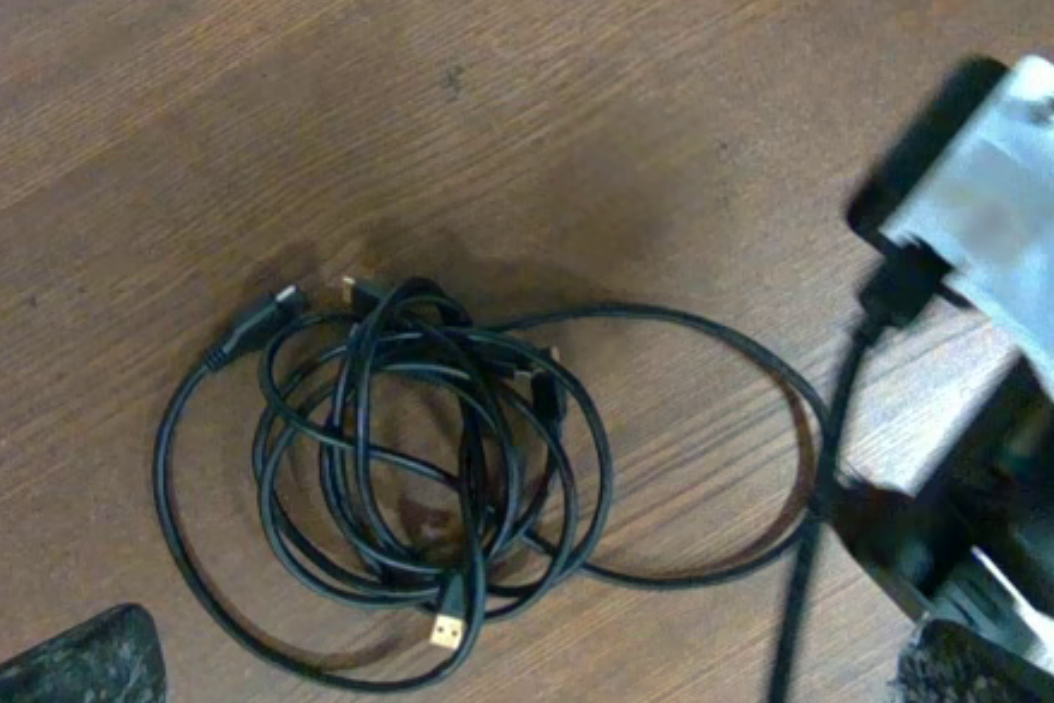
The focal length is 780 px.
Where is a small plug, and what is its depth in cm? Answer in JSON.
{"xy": [274, 310], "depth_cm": 33.7}
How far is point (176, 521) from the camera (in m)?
0.342
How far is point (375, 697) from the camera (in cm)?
35.0
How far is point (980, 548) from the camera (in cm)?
18.5
